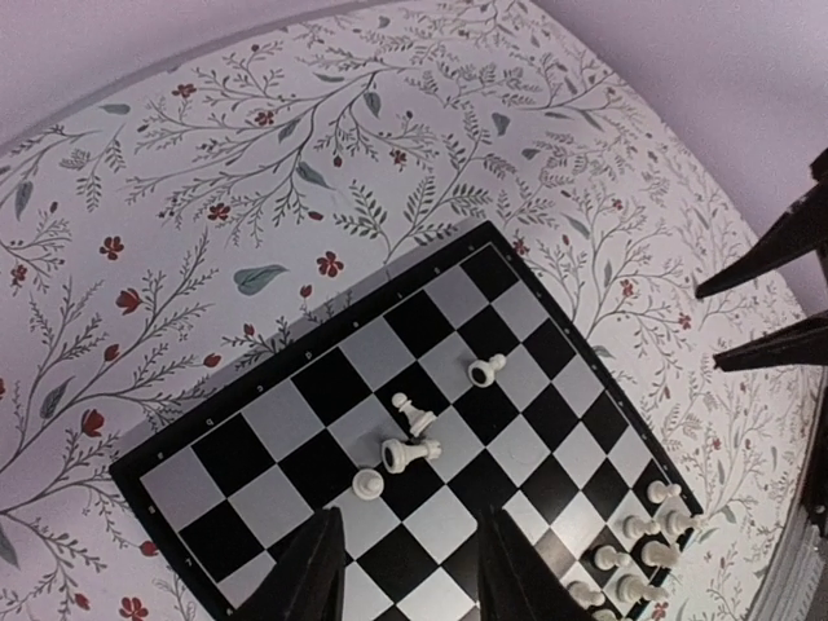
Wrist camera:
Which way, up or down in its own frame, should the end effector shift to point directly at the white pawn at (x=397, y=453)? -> down
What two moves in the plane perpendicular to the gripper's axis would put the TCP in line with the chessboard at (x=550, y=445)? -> 84 mm right and 97 mm down
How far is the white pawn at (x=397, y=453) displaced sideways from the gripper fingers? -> 7 mm left
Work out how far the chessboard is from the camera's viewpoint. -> about 249 mm
